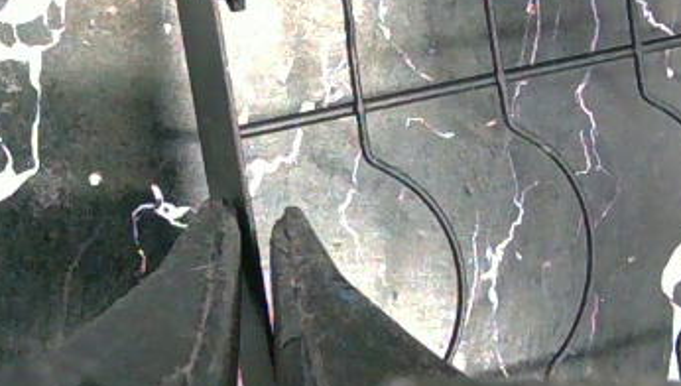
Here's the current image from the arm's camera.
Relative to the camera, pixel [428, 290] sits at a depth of 22.4 cm.
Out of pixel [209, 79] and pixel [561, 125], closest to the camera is pixel [209, 79].
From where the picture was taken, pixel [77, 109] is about 19.3 cm away.
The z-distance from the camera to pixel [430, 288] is 22.4 cm.
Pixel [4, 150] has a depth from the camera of 19.0 cm.
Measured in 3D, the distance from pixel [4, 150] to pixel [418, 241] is 10.4 cm.
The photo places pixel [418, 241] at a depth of 22.1 cm.
